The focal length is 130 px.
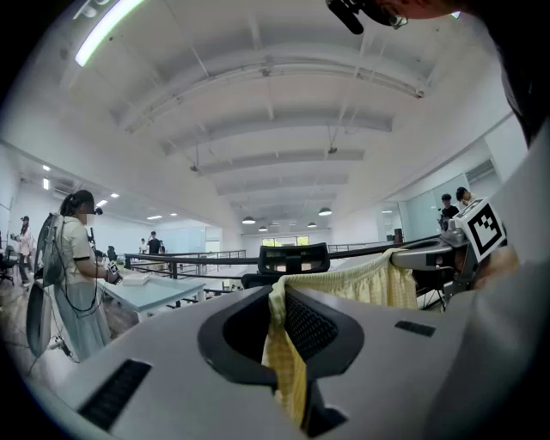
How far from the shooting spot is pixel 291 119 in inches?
96.48

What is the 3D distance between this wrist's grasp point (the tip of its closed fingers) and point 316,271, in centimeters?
51.2

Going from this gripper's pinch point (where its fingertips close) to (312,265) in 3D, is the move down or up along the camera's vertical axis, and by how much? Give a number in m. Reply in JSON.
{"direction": "down", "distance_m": 0.154}

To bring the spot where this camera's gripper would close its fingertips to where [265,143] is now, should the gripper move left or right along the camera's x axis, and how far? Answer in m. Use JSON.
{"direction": "left", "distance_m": 0.263}

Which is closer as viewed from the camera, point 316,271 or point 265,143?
point 316,271

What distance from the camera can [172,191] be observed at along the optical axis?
323.4 cm

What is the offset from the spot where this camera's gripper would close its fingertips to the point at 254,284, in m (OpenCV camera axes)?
(-0.103, 0.241, 0.457)

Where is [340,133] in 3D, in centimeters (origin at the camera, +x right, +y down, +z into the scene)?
(173.8, -232.6, 284.1)

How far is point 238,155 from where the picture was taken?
12.308 feet

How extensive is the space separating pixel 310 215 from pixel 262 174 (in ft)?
12.183

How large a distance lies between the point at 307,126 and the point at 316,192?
4.056 metres

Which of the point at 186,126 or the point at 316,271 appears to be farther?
the point at 186,126

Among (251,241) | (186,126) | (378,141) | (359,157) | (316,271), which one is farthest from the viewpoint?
(251,241)

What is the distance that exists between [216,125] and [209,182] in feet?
9.464

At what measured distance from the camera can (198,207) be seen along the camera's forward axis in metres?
4.490

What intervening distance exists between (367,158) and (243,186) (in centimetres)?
493.5

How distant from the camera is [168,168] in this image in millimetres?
2959

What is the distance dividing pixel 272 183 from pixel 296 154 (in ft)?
6.114

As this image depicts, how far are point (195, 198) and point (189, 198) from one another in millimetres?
301

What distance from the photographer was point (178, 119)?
200.5cm

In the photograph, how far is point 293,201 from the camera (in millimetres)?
6561

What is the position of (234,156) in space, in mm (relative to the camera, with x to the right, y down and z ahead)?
(-1296, -2042, 3761)

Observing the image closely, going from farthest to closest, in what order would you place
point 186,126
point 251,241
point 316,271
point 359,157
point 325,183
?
point 251,241
point 325,183
point 359,157
point 186,126
point 316,271

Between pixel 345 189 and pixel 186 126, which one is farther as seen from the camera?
pixel 345 189

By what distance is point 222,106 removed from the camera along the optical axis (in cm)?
200.6

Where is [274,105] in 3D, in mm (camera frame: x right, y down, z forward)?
(-11, -2366, 2122)

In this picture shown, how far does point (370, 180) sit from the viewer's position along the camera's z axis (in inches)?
146.32
